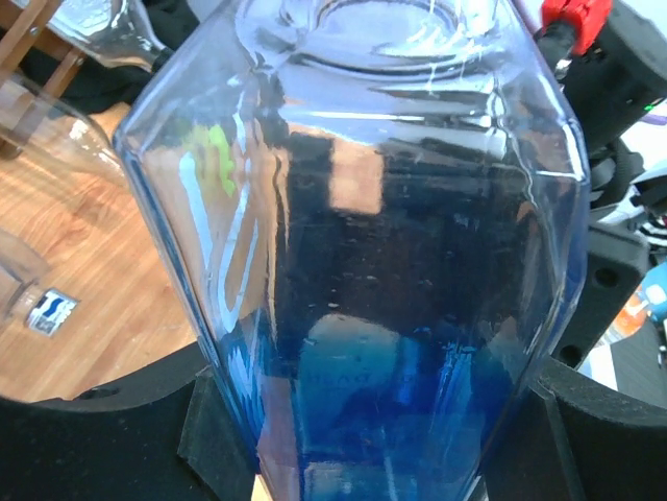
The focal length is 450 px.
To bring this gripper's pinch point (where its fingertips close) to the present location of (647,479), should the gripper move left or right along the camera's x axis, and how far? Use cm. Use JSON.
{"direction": "right", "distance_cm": 2.3}

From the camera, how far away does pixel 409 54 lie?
0.070 m

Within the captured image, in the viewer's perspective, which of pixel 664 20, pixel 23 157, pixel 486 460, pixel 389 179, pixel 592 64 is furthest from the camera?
pixel 664 20

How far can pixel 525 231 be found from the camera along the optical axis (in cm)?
6.7

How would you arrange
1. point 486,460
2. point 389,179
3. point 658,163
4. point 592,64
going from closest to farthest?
point 389,179, point 486,460, point 592,64, point 658,163

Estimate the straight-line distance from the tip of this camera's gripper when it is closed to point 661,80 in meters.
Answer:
0.157

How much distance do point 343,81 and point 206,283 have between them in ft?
0.128

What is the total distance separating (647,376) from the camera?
6.907 feet

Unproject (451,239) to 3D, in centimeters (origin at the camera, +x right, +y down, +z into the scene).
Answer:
(1.8, -0.2, 6.8)

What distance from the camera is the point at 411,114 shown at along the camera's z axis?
0.216ft

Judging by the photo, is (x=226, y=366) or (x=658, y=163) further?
(x=658, y=163)

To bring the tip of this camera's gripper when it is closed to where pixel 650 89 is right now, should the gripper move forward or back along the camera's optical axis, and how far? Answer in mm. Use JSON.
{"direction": "forward", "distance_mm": 31}

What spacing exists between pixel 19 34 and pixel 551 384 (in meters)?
0.437

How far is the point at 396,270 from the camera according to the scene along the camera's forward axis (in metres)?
0.071

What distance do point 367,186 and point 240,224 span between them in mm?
20

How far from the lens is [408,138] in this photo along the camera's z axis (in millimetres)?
64

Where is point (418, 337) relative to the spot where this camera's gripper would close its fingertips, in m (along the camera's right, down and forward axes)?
(0.002, -0.005, -0.072)

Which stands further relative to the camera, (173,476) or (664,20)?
(664,20)

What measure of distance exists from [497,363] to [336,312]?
3.1cm

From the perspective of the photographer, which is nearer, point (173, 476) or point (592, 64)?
point (173, 476)

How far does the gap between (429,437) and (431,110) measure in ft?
0.204

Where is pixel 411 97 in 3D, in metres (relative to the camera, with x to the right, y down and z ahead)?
(0.012, -0.023, 0.067)

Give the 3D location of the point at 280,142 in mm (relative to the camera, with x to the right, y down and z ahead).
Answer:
(-7, -15, 65)

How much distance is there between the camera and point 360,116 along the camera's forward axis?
6.5cm

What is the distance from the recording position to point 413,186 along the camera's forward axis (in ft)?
0.214

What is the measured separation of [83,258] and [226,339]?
440 mm

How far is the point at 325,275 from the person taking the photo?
72 mm
